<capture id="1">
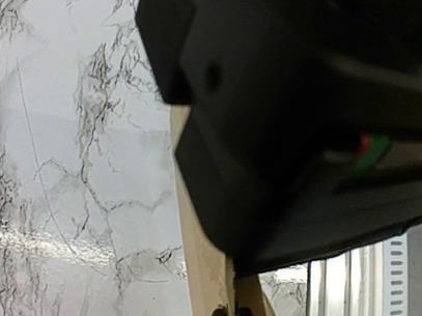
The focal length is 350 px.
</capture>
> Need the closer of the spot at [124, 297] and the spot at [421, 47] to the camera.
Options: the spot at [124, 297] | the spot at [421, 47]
the spot at [421, 47]
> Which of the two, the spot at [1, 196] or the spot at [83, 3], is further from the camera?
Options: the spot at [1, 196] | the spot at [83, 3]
the spot at [83, 3]
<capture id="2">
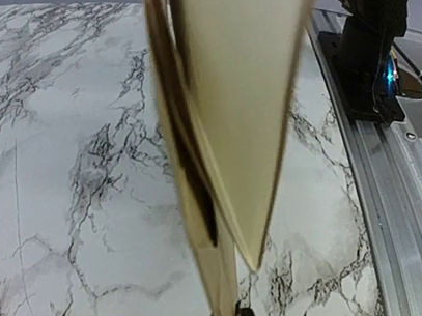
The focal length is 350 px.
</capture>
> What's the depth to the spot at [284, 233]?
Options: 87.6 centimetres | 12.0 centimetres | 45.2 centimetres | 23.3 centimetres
23.3 centimetres
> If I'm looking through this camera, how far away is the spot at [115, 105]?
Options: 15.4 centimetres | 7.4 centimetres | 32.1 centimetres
32.1 centimetres
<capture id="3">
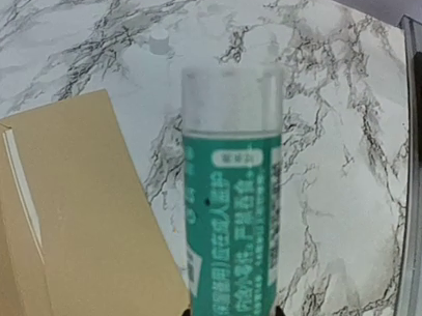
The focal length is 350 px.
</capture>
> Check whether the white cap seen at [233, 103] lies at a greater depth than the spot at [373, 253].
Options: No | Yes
No
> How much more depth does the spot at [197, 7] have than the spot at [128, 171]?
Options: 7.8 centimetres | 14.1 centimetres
14.1 centimetres
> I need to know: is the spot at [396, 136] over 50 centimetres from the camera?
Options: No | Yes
No
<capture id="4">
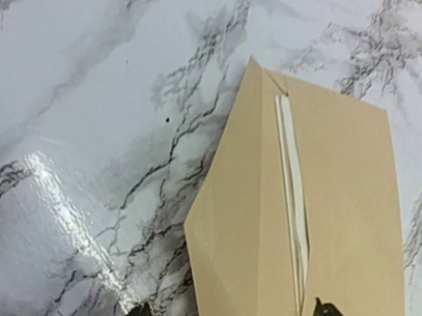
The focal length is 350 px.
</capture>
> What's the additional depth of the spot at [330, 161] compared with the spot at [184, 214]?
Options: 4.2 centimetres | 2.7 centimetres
4.2 centimetres
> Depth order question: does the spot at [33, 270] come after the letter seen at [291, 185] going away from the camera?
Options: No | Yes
No
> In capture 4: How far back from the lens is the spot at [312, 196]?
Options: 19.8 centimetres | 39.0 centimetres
19.8 centimetres
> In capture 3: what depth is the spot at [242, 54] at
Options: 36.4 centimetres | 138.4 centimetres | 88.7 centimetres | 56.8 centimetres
36.4 centimetres
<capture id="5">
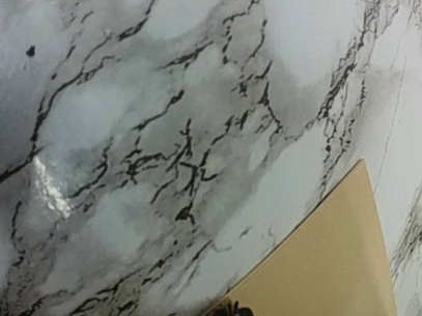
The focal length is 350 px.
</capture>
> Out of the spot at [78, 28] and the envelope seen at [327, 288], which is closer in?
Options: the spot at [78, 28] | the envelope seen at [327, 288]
the spot at [78, 28]
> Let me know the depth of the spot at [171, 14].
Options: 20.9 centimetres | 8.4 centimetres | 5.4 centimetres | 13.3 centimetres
8.4 centimetres
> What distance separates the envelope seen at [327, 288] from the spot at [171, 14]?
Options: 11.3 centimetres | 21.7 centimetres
11.3 centimetres
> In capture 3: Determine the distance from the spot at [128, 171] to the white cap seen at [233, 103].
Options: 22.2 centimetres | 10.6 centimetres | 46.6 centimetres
22.2 centimetres
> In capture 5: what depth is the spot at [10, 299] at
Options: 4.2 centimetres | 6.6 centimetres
6.6 centimetres
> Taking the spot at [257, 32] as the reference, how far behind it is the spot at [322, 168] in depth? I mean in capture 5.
2.1 centimetres
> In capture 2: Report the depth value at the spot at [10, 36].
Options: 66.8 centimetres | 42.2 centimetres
42.2 centimetres
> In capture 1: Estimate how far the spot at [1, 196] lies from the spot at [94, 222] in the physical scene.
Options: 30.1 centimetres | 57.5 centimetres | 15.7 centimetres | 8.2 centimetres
8.2 centimetres
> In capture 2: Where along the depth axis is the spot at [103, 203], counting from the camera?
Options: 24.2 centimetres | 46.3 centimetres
24.2 centimetres
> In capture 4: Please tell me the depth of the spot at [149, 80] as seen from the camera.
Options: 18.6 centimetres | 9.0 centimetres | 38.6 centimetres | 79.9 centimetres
18.6 centimetres
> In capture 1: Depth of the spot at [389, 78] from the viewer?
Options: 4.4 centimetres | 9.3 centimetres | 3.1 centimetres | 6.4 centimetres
3.1 centimetres
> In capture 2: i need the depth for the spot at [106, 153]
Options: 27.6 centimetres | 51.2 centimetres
27.6 centimetres
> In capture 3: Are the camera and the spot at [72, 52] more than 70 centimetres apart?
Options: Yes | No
No
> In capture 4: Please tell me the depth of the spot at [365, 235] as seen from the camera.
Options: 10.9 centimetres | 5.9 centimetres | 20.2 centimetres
20.2 centimetres
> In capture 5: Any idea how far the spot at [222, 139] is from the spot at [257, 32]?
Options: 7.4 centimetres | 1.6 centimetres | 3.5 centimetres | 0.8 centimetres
3.5 centimetres
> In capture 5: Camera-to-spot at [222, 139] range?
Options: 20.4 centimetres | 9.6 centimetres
9.6 centimetres
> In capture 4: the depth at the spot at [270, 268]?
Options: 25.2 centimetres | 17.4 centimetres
17.4 centimetres
